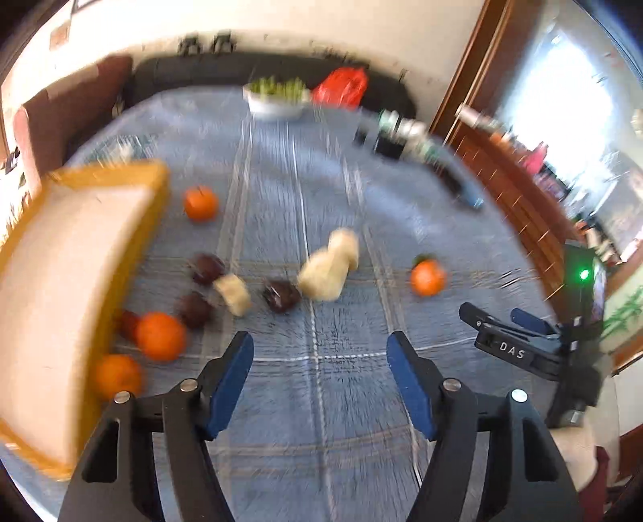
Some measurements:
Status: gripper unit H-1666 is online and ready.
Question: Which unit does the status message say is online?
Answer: H-1666

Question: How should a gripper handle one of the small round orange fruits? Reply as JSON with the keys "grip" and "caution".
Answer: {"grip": "close both fingers gently around its sides", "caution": "avoid squeezing hard, as it could bruise or roll away"}

Question: Find the depth of the blue checked cloth at [321, 401]. (Unit: mm)
Answer: Estimated at 161 mm.

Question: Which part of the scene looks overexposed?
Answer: The bright area at upper right

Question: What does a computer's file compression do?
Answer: It encodes data so that it takes up less storage space.

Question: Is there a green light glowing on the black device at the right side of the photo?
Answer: Yes, a small green light is glowing on it.

